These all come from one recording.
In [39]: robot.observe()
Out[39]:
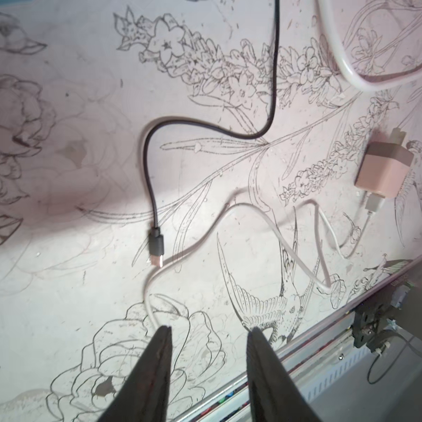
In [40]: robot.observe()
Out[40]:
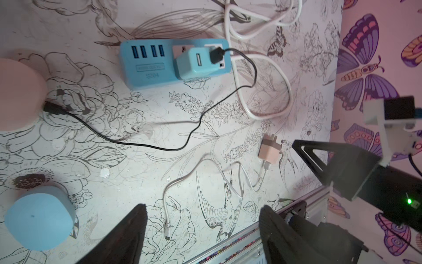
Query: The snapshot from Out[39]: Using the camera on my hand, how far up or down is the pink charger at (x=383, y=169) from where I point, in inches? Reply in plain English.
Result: Shift 0.7in up to line up.
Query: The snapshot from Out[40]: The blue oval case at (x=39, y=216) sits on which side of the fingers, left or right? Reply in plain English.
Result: Pretty sure it's left.
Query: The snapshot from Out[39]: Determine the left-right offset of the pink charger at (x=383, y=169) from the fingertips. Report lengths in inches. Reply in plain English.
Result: It comes to 6.4in right.
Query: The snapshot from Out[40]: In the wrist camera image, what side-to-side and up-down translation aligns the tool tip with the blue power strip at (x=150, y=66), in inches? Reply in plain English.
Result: Just 2.5in left and 2.8in up.
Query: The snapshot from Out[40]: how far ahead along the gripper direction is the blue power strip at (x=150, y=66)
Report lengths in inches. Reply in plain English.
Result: Approx. 5.1in.
